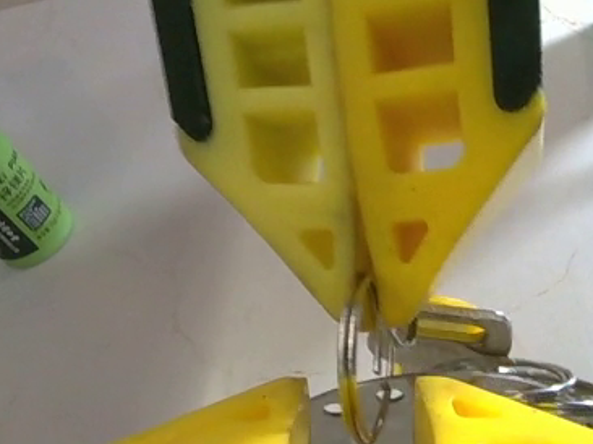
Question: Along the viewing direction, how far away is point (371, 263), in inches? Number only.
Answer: 3.5

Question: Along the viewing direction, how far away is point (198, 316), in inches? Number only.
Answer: 13.6

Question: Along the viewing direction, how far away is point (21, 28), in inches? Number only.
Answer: 25.3

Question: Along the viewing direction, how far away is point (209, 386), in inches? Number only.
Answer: 12.5

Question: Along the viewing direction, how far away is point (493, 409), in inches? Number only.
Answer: 3.1

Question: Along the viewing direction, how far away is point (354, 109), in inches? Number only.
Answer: 3.2

